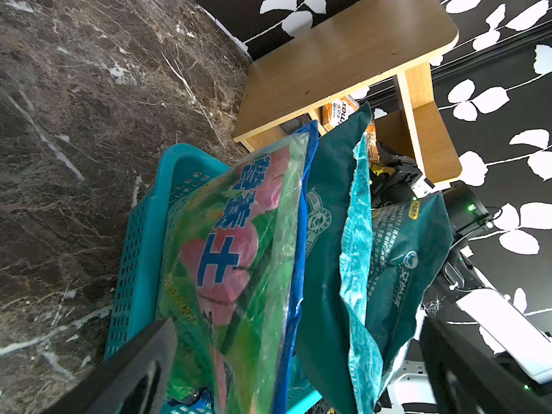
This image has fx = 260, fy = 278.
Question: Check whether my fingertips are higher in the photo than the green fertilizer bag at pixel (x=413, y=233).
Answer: No.

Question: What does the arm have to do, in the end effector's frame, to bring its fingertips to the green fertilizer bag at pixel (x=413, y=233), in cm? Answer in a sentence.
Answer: The fingertips will meet the green fertilizer bag at pixel (x=413, y=233) after a gripper-frame move of 8.6 cm right, 2.8 cm down and 9.4 cm forward.

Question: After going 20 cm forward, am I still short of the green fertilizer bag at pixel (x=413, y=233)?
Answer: No

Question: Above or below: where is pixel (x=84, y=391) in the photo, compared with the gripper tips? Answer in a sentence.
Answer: Pixel (x=84, y=391) appears below the gripper tips in the photo.

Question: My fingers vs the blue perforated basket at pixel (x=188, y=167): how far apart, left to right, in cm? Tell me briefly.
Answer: For the blue perforated basket at pixel (x=188, y=167): 10.7 cm left.

